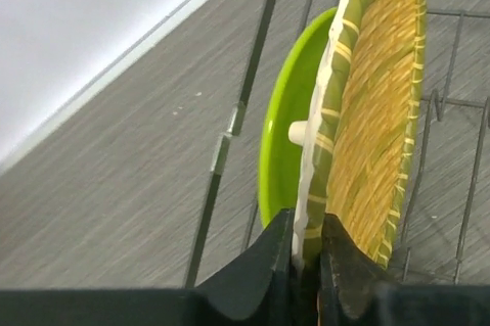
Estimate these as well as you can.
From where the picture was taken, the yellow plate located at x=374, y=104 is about 7.2 inches away.
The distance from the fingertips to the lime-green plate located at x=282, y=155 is 1.6 inches.
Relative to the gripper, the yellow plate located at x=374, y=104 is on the right.
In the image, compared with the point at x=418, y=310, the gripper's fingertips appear higher.
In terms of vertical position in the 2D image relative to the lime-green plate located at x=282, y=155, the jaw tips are further down.
